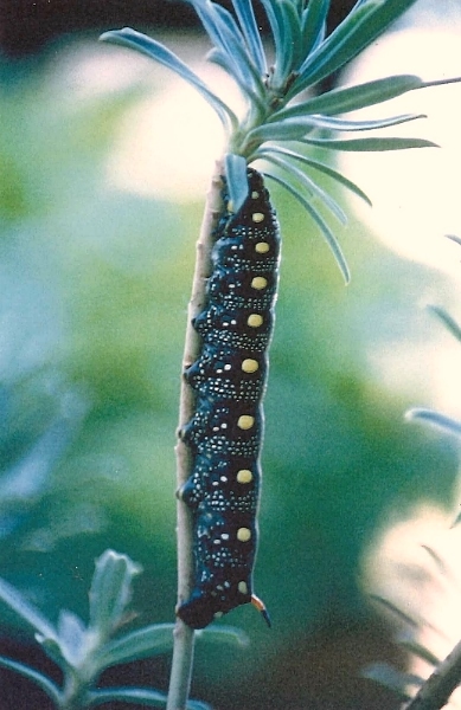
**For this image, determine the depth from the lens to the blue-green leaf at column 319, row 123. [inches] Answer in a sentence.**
Relative to the camera, the blue-green leaf at column 319, row 123 sits at a depth of 7.0 in.

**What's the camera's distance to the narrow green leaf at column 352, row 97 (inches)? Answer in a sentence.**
The camera is separated from the narrow green leaf at column 352, row 97 by 7.0 in.

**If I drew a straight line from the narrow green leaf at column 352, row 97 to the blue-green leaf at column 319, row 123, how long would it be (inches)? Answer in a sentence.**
The 3D distance between the narrow green leaf at column 352, row 97 and the blue-green leaf at column 319, row 123 comes to 0.3 in.

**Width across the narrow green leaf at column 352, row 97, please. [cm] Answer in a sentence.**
The narrow green leaf at column 352, row 97 is roughly 0.4 cm across.

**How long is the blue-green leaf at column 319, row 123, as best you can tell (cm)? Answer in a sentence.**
Based on the photo, the length of the blue-green leaf at column 319, row 123 is estimated at 2.9 cm.

